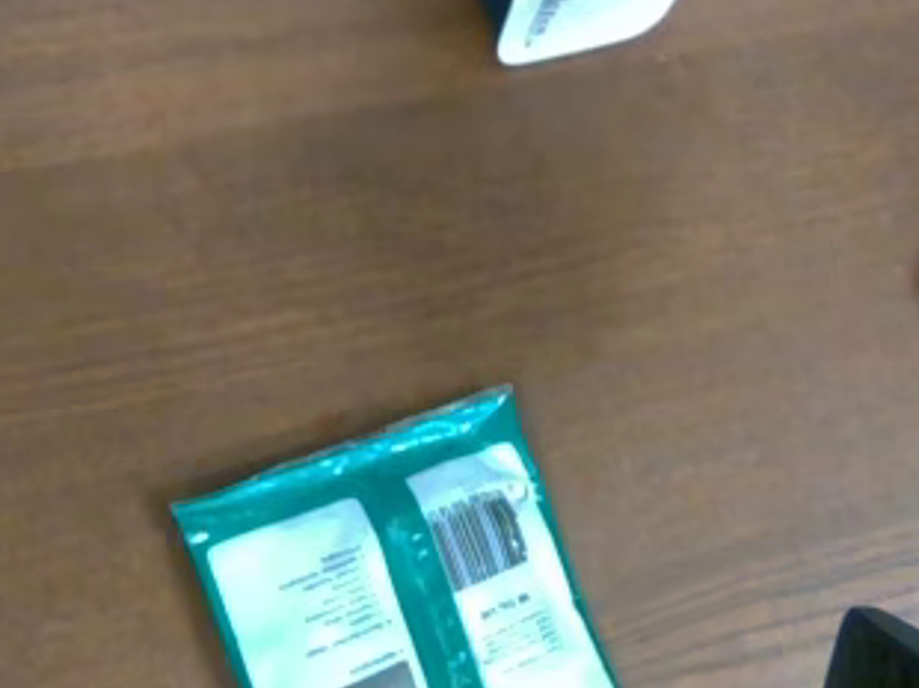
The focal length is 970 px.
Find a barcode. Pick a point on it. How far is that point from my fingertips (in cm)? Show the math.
Where the fingertips would meet: pixel (349, 669), depth ≈ 9.5 cm
Barcode: pixel (478, 529), depth ≈ 36.8 cm
Forward = object depth - fingertip depth = 36.8 - 9.5 = 27.3 cm
Right of the fingertips ≈ 4.7 cm
Down from the fingertips ≈ 4.3 cm
Straight-line distance = sqrt(forward^2 + right^2 + down^2) = sqrt(27.3^2 + 4.7^2 + 4.3^2) = 28.0 cm
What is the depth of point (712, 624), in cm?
39.3
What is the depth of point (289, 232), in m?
0.404
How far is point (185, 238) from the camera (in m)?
0.396
